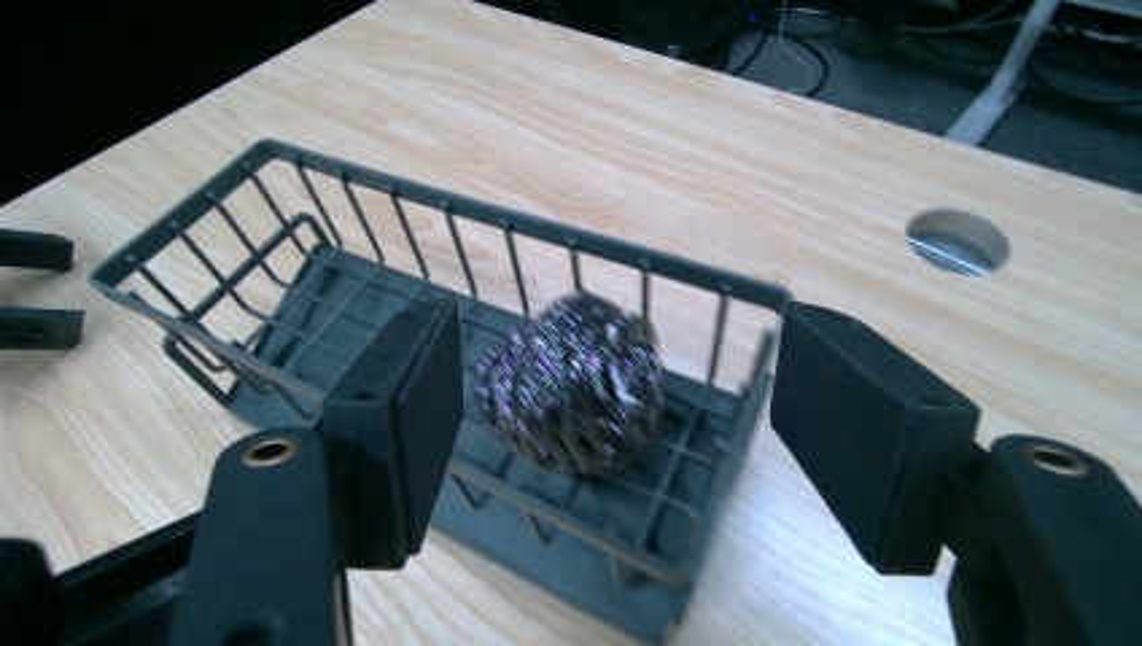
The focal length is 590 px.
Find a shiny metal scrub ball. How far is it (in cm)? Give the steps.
Pixel: (569, 378)
Endpoints: (498, 345), (654, 423)
Apparent size = sqrt((654 - 498)**2 + (423 - 345)**2) = 174 px
True size ~ 5.6 cm
Distance = focal length * true size / apparent size = 590 * 5.6 / 174 = 19.0 cm
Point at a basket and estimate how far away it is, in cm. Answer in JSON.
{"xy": [316, 270], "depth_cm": 28.4}
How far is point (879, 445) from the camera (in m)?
0.073
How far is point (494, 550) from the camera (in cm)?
22.5
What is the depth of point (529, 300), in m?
0.320
